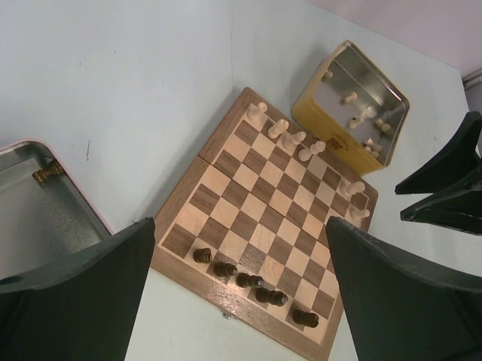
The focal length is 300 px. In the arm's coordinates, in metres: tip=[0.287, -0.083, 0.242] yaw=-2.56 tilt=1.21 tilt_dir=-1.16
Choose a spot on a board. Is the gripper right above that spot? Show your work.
Board: at (248, 202)
Where the gripper would land: (165, 247)
Error right in the image ≈ 0.104 m
Error up in the image ≈ 0.061 m
Image right, in the arm's axes = (cos(yaw), sin(yaw)) = (cos(-2.56), sin(-2.56)) = (-0.836, -0.549)
Image up, in the arm's axes = (-sin(yaw), cos(yaw)) = (0.549, -0.836)
Move = error right * image right + error up * image up = 0.104 * (-0.836, -0.549) + 0.061 * (0.549, -0.836) = (-0.053, -0.108) m
New position = tip + move = (0.287, -0.083) + (-0.053, -0.108) = (0.234, -0.191) m
Length of the move = sqrt((-0.053)^2 + (-0.108)^2) = 0.120 m
Lined up (within 0.02 m)? 0.120 >= 0.02, so no
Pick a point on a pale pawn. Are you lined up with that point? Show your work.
Pale pawn: at (280, 127)
Where the gripper would land: (165, 247)
Error right in the image ≈ 0.140 m
Error up in the image ≈ 0.166 m
Image right, in the arm's axes = (cos(yaw), sin(yaw)) = (cos(-2.56), sin(-2.56)) = (-0.836, -0.549)
Image up, in the arm's axes = (-sin(yaw), cos(yaw)) = (0.549, -0.836)
Move = error right * image right + error up * image up = 0.140 * (-0.836, -0.549) + 0.166 * (0.549, -0.836) = (-0.026, -0.216) m
New position = tip + move = (0.287, -0.083) + (-0.026, -0.216) = (0.261, -0.299) m
Length of the move = sqrt((-0.026)^2 + (-0.216)^2) = 0.218 m
Lined up (within 0.02 m)? 0.218 >= 0.02, so no
